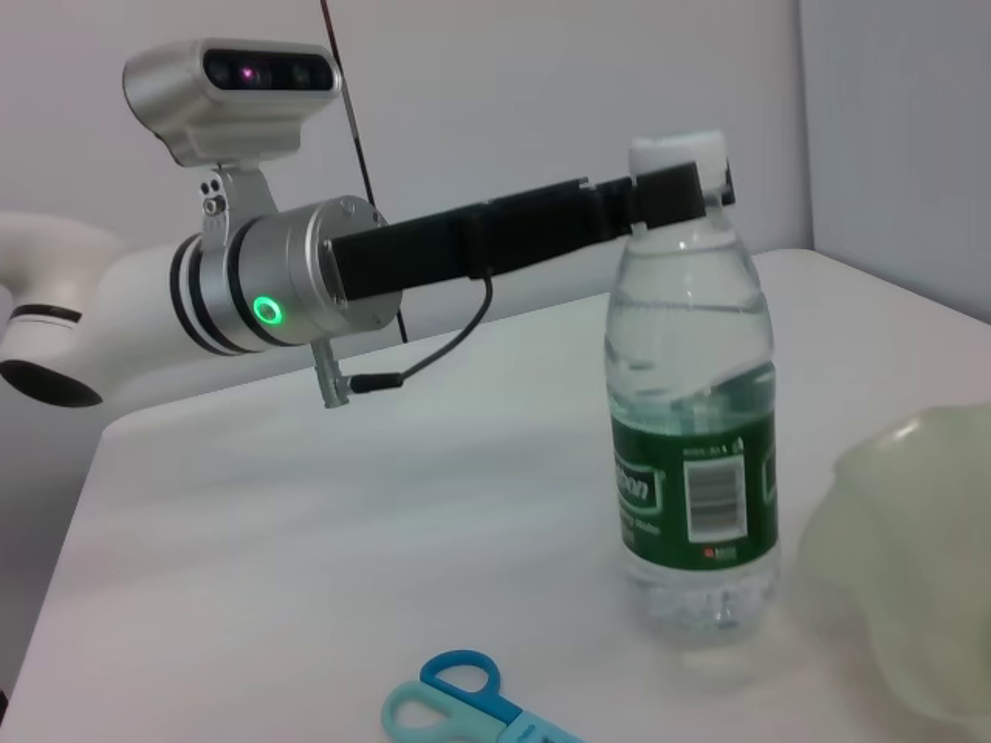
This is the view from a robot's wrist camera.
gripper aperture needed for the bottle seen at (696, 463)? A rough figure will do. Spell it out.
Six centimetres
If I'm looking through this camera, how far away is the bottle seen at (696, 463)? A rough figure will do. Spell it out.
Thirty-two centimetres
